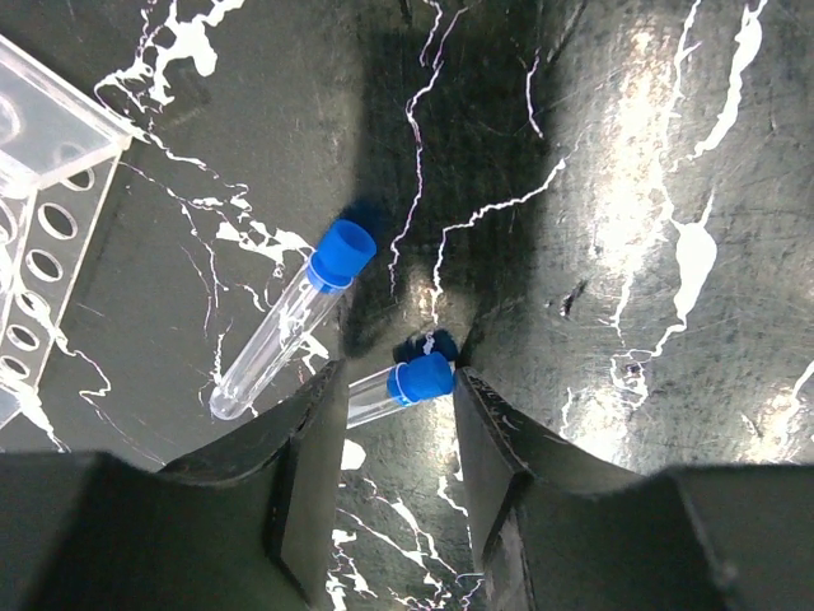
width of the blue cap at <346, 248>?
12 millimeters.
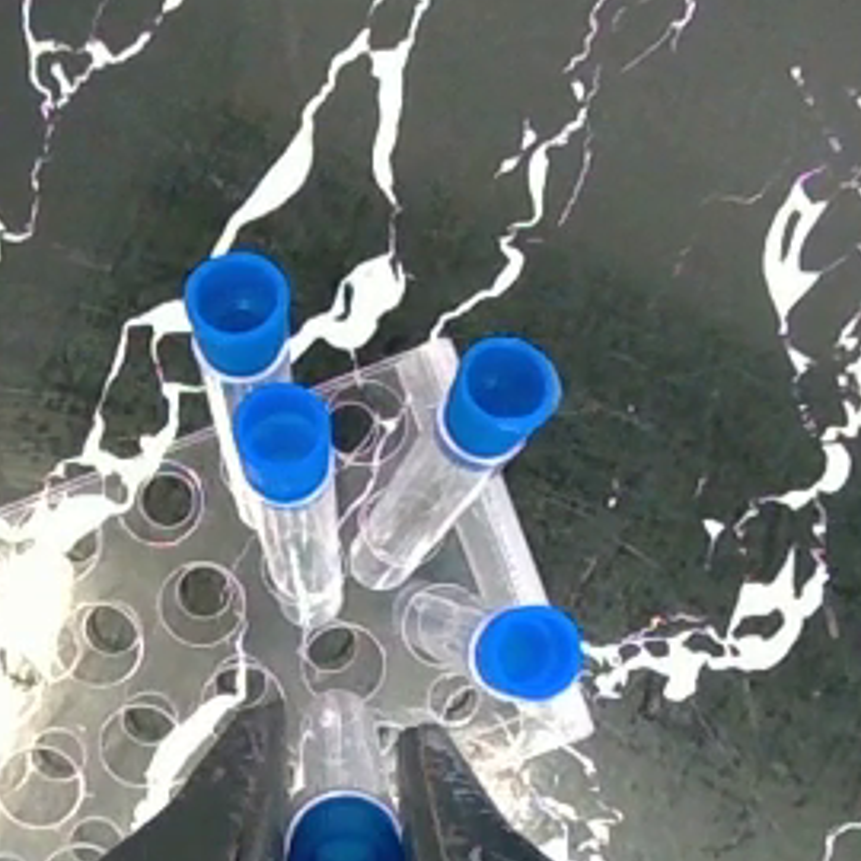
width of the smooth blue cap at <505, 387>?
18 millimeters.
